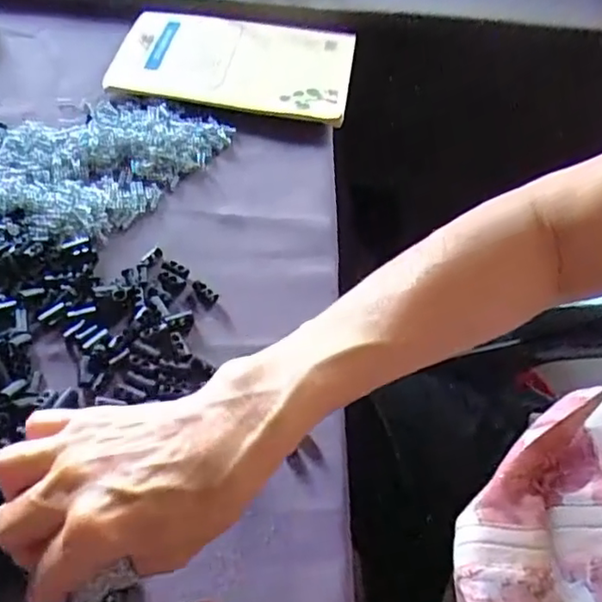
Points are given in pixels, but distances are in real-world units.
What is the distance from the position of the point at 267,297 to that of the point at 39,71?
0.320 meters

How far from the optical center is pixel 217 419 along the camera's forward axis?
0.892 ft

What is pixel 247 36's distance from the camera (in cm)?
58.0

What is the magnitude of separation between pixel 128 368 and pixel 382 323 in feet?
0.509

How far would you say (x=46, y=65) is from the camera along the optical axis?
543 millimetres

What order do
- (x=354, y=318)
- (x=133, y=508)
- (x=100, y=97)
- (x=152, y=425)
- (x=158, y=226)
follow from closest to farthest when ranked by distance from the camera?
(x=133, y=508)
(x=152, y=425)
(x=354, y=318)
(x=158, y=226)
(x=100, y=97)

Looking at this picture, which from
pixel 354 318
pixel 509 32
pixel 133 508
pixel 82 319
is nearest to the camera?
pixel 133 508

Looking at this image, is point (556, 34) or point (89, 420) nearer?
point (89, 420)

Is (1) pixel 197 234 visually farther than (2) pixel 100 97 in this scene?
No

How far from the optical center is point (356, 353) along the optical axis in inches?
11.86

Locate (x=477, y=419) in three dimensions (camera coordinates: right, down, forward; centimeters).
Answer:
(12.8, 8.6, 48.2)

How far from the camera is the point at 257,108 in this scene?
0.520 meters

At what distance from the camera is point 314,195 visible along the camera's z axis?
48.4 cm

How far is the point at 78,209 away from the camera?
429 millimetres

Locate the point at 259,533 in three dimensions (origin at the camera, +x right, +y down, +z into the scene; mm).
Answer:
(-22, 118, 327)

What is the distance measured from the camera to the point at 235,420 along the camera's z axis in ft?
0.891

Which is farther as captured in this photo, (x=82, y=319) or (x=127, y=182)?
(x=127, y=182)

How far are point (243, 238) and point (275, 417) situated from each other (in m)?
0.200

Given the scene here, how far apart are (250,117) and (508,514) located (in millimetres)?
348

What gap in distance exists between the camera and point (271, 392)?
11.04 inches

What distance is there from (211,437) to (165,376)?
0.111 metres

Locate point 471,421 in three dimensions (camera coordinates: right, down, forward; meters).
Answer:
(0.124, 0.088, 0.482)

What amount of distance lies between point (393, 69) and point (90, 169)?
0.340 m
